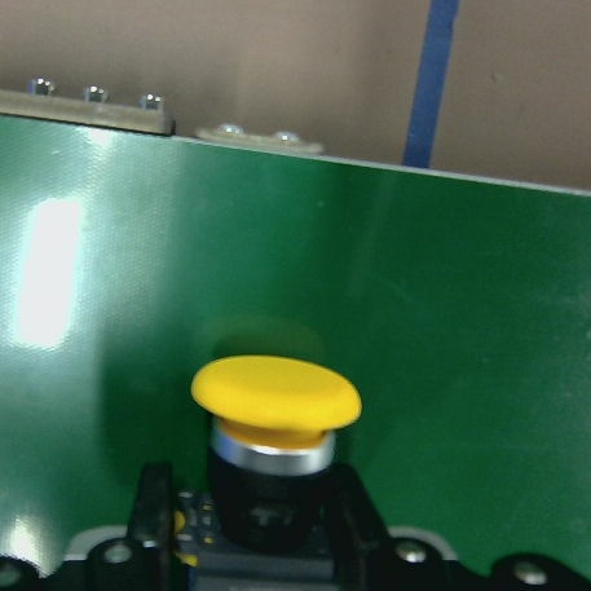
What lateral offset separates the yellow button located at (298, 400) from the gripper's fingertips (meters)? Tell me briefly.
Around 0.008 meters to the right.
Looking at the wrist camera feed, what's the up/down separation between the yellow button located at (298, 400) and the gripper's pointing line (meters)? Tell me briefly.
Estimate: 0.033 meters up.
